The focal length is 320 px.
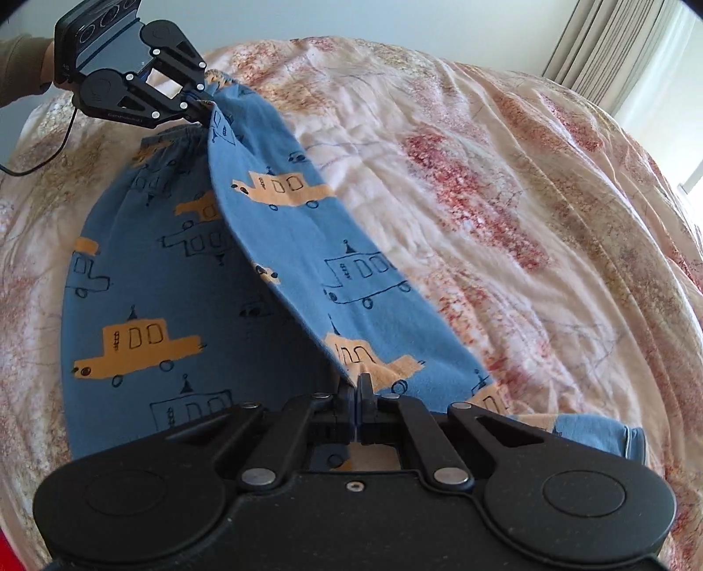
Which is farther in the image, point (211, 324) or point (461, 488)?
point (211, 324)

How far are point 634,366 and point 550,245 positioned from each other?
0.604ft

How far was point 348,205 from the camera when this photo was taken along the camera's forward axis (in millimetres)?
308

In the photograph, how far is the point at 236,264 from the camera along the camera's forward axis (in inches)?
9.89

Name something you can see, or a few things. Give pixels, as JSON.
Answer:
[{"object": "cable", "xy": [61, 148]}]

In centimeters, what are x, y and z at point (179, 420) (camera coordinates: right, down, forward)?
(-11.0, 7.3, 17.6)

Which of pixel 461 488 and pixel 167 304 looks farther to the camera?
pixel 167 304

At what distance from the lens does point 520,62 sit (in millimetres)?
1626

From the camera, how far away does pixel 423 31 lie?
1290mm

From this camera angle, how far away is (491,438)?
66 mm

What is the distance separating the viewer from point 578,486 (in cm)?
4.5

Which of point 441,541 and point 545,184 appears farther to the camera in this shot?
point 545,184

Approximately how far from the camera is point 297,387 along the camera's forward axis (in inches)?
8.18

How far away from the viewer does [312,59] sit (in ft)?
1.544

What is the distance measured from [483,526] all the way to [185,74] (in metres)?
0.354

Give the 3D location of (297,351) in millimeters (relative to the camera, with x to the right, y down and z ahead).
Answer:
(-39, 33, 221)

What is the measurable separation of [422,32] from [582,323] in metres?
1.790

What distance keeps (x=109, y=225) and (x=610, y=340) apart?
20.92 inches
